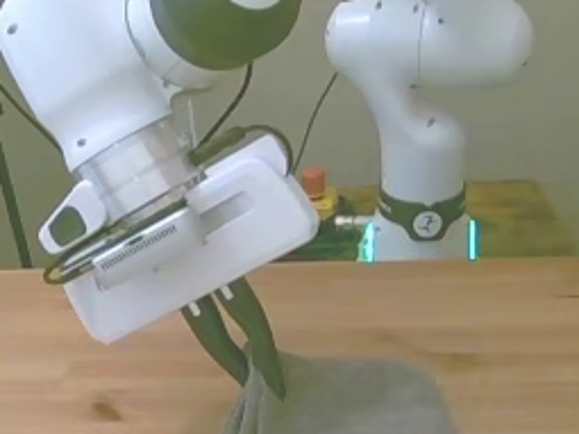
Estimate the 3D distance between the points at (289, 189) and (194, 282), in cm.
10.2
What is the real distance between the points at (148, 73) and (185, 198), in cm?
9.4
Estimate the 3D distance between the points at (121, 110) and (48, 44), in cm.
6.3
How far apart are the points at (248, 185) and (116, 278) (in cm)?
12.8
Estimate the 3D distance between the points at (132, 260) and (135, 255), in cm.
0.4
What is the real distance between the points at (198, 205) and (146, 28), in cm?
12.5
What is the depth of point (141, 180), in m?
0.621
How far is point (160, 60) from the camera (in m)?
0.629
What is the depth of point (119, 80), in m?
0.615
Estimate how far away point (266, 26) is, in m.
0.578
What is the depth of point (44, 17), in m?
0.595
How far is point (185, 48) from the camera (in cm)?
59.0
